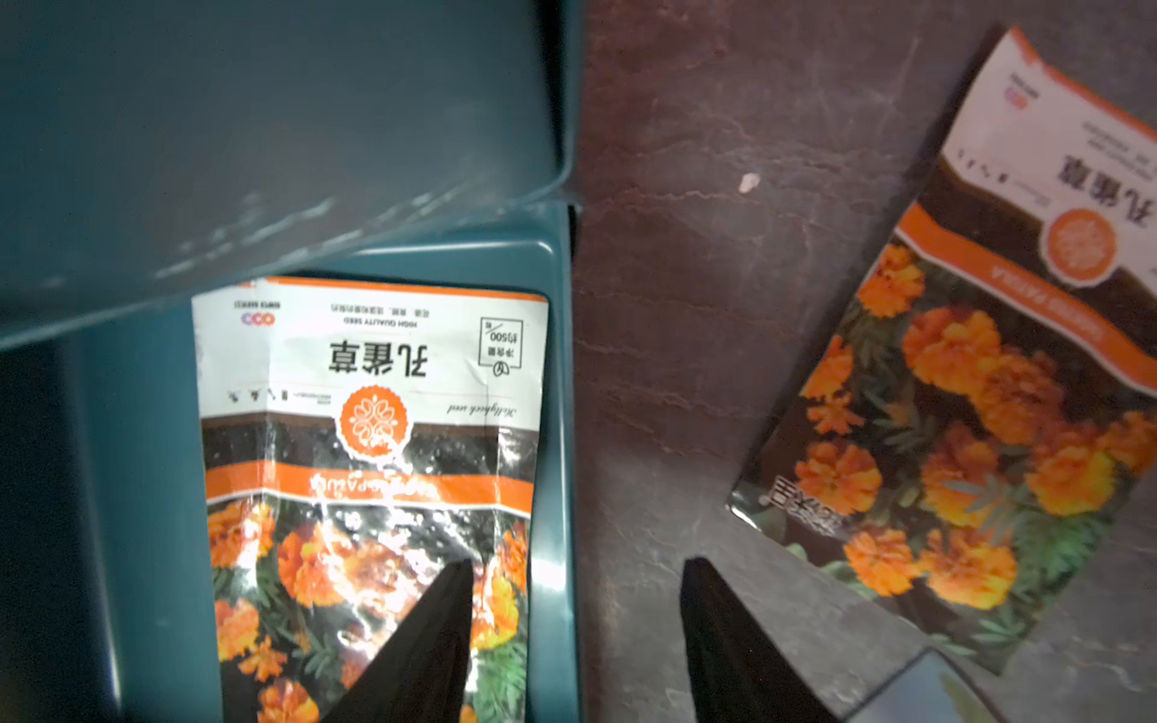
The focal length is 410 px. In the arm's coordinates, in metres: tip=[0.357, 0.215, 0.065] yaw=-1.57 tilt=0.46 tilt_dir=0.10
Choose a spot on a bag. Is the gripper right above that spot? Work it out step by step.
Bag: at (958, 453)
Where the gripper would land: (580, 506)
Offset right in the picture ≈ 0.127 m
Offset up in the picture ≈ 0.021 m
Picture right, in the arm's axes = (cos(yaw), sin(yaw)) = (cos(-1.57), sin(-1.57)) = (0.001, -1.000)
Picture up, in the arm's axes = (-sin(yaw), cos(yaw)) = (1.000, 0.001)
Move = offset right × picture right + offset up × picture up = 0.127 × (0.001, -1.000) + 0.021 × (1.000, 0.001) = (0.021, -0.127) m
New position = tip + move = (0.357, 0.215) + (0.021, -0.127) = (0.378, 0.088) m
Distance to move = √(0.021² + (-0.127)²) = 0.129 m
Lined up (within 0.02 m)? 0.129 ≥ 0.02, so no
